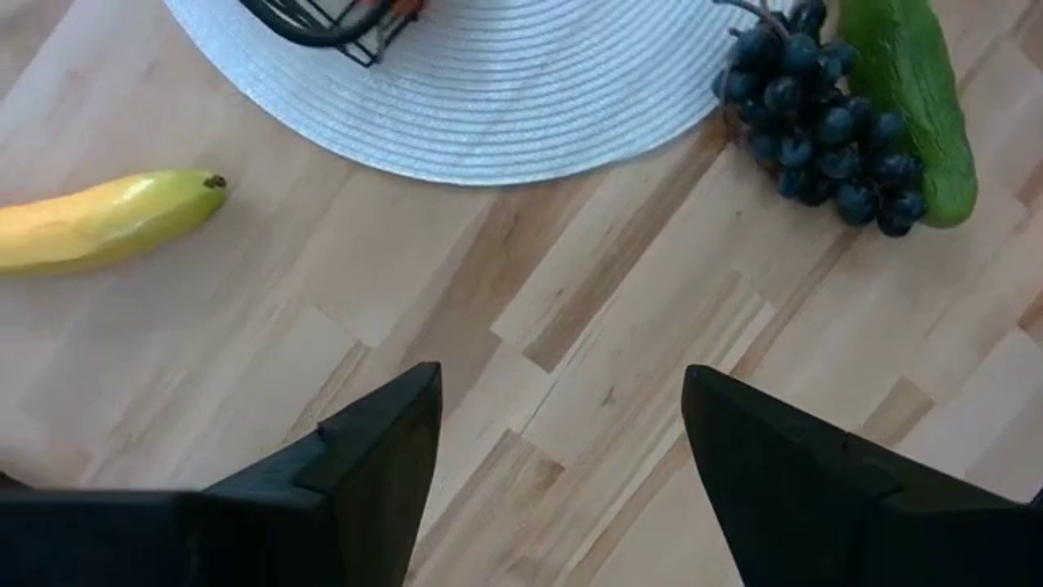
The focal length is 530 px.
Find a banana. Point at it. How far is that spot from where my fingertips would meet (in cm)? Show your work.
Where the fingertips would meet: at (574, 390), depth ≈ 11.0 cm
Banana: at (70, 233), depth ≈ 24.5 cm
Forward = object depth − fingertip depth = 24.5 − 11.0 = 13.5 cm
Right of the fingertips ≈ -22.3 cm
Down from the fingertips ≈ -4.9 cm
Distance = √(forward² + right² + down²) = √(13.5² + (-22.3)² + (-4.9)²) = 26.5 cm
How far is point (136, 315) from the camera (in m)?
0.281
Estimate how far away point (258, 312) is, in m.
0.288
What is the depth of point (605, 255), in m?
0.302
